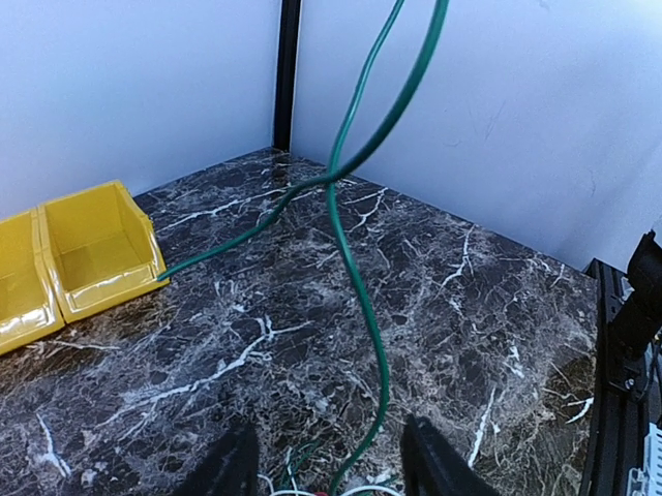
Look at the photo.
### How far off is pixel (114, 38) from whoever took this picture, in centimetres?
41.3 centimetres.

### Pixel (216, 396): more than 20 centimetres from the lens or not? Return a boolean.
True

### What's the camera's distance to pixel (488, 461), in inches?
9.2 inches.

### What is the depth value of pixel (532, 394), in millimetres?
289 millimetres.

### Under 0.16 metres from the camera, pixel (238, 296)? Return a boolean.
False

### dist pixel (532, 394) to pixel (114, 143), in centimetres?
67.1 centimetres.

